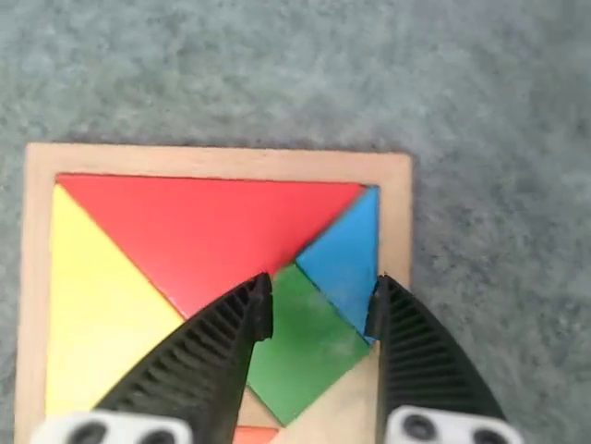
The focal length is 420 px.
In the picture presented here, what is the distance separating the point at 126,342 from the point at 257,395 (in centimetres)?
4.7

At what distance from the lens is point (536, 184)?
0.454 ft

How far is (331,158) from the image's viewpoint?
0.140 meters

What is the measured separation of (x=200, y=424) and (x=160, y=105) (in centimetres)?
10.8

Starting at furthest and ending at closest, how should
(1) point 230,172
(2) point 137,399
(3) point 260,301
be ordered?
(1) point 230,172, (3) point 260,301, (2) point 137,399

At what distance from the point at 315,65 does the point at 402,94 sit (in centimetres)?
3.1

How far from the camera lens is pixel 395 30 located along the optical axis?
141 mm

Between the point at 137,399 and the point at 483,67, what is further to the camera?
the point at 483,67

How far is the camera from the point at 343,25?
142 mm

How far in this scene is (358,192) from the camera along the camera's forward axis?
0.455 ft

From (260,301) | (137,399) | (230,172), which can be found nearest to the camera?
(137,399)

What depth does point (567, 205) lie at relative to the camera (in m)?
0.138

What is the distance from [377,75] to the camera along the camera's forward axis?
14.2 centimetres

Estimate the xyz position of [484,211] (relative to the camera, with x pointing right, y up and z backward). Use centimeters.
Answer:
(6.4, 0.2, -14.0)

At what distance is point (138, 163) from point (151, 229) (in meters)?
0.023

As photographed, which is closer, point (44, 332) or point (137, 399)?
point (137, 399)

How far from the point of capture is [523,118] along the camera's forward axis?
13.9cm

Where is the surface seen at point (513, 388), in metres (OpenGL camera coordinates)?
(0.074, -0.056, -0.139)

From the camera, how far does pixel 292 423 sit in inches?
5.51

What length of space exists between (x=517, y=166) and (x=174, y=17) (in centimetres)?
12.6

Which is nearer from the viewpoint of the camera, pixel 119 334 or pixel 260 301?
pixel 260 301

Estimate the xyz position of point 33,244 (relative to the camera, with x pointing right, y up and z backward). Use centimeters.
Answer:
(-8.9, -0.9, -14.7)
